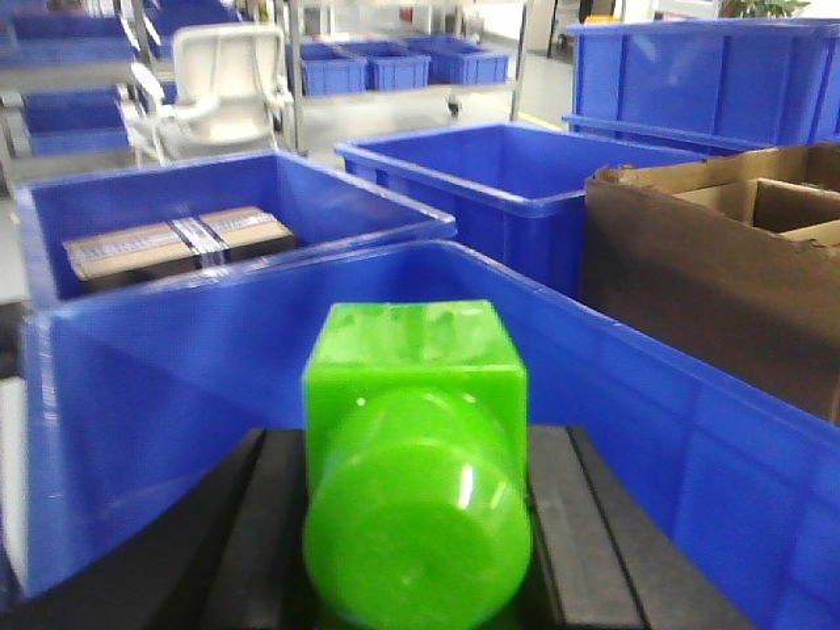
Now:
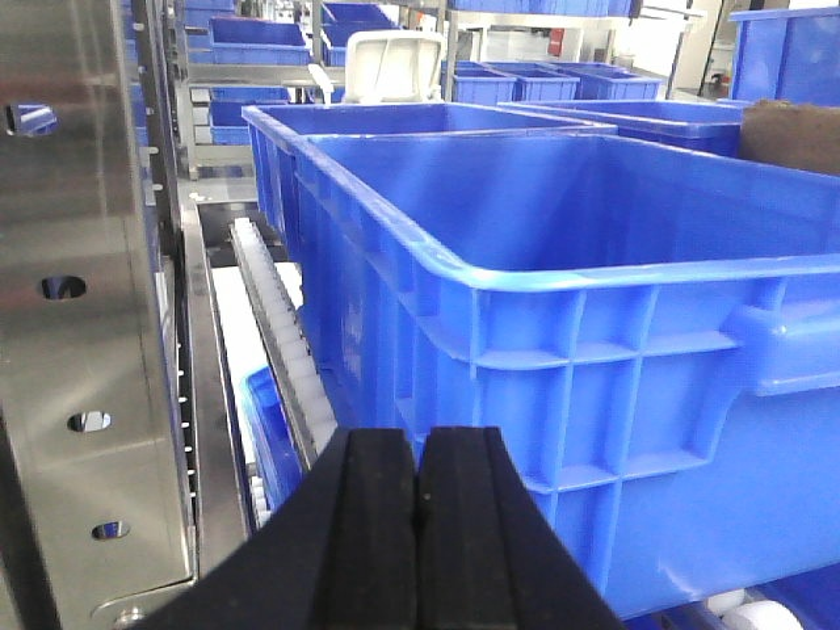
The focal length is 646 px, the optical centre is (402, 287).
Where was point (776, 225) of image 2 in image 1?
[629, 404]
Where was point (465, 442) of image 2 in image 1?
on the gripper
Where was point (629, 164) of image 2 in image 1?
[470, 284]
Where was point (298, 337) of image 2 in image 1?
hidden
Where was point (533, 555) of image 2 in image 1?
on the gripper
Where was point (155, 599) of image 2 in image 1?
out of view
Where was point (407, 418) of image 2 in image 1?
out of view
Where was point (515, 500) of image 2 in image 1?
on the gripper
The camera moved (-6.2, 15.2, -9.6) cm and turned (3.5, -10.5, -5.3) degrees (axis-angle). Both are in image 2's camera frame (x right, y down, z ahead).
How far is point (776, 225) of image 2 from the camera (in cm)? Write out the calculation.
Same point in image 1: (629, 404)
Lens distortion: small
Without the rotation = (629, 404) rotated by (-3.5, 10.5, 5.3) degrees = (762, 486)
Parallax in y = 486 - 225 = 261 px
Pixels from centre = 486 - 287 = 199 px
Depth = (focal length · move down - pixels from centre · move ahead) / parallax = (646 · 15.2 - 199 · (-9.6)) / 261 = (9819.2 - (-1910.4)) / 261 = 11729.6 / 261 = 44.9 cm
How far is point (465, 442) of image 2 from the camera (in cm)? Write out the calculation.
Same point in image 1: it moves with the camera, so can't triangulate
Depth ≈ 10.4 cm
